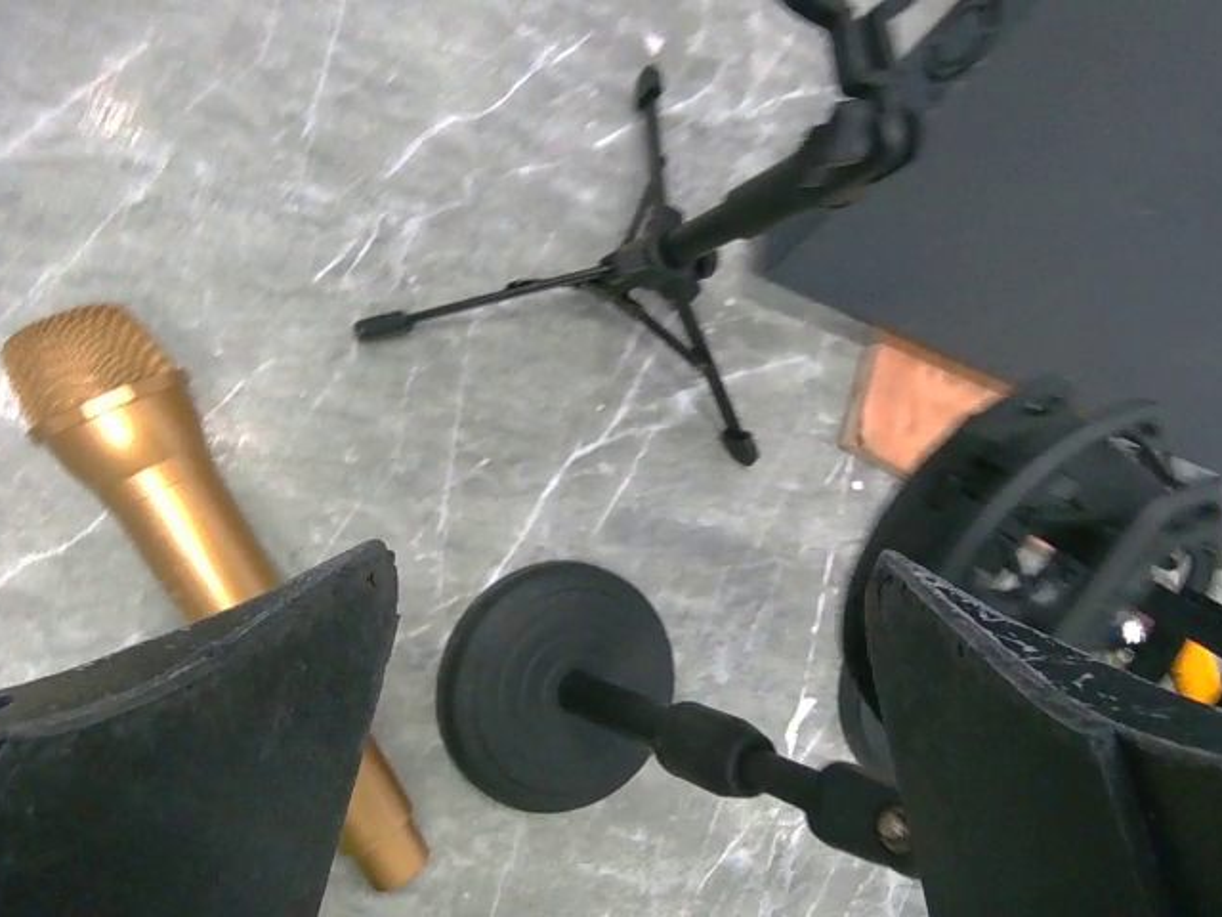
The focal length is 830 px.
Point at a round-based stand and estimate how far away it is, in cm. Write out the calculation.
Pixel: (562, 619)
Edge pixels: (555, 562), (555, 810)
Apparent span = 810 − 562 = 248 px
True span ≈ 10.9 cm
Depth = focal length × true span ÷ apparent span = 830 × 10.9 ÷ 248 = 36.5 cm
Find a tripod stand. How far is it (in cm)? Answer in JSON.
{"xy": [854, 151], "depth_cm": 21.9}
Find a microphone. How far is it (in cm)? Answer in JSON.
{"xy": [96, 381], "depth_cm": 26.0}
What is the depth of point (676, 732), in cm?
26.4
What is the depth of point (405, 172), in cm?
35.2
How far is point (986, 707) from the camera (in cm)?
9.4
